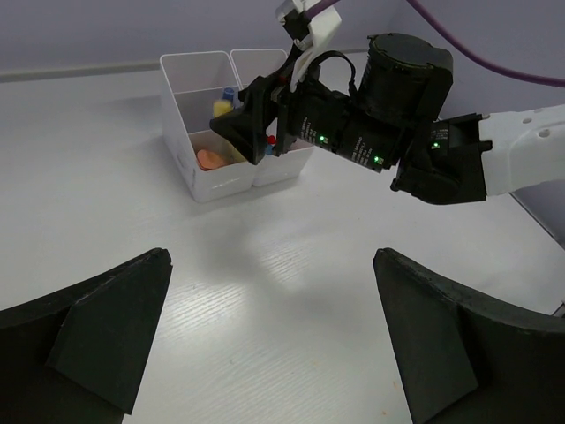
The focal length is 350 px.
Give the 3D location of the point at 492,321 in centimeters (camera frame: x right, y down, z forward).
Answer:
(4.2, 2.1, 6.9)

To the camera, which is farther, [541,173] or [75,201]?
[75,201]

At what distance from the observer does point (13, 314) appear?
0.254 ft

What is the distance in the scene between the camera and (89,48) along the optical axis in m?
0.56

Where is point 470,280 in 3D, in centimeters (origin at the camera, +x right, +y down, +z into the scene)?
(30.0, 10.3, 55.5)

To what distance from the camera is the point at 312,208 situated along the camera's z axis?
1.768 ft

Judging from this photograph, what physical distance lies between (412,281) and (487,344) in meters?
0.04

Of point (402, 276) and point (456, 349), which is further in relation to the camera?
point (402, 276)

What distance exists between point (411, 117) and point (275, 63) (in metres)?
0.31

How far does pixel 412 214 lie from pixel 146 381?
0.47 m

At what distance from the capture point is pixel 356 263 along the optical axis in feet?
1.66

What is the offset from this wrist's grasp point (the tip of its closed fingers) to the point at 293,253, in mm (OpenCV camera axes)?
(18, 34, 335)

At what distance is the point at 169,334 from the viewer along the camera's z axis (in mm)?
379

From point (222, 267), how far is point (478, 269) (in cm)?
42.6

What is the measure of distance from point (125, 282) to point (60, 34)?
59.3cm

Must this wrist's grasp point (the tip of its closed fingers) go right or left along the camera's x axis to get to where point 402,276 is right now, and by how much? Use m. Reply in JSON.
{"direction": "right", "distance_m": 0.046}

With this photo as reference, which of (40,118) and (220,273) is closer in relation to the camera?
(220,273)

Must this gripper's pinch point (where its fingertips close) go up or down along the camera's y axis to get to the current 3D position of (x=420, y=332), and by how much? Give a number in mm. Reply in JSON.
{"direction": "down", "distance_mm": 18}

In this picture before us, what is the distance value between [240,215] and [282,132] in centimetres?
17.6

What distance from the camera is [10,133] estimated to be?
1.487ft

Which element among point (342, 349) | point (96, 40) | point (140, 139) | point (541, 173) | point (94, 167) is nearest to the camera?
point (541, 173)

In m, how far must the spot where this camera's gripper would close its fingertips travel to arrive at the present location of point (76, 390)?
0.08

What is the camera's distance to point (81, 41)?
1.798 ft

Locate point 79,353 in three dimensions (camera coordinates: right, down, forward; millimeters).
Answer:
(-51, 34, 86)

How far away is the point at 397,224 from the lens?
0.57 m

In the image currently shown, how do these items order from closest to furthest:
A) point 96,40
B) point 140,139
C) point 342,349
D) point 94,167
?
point 342,349, point 94,167, point 140,139, point 96,40

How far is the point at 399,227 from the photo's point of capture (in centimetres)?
57.3
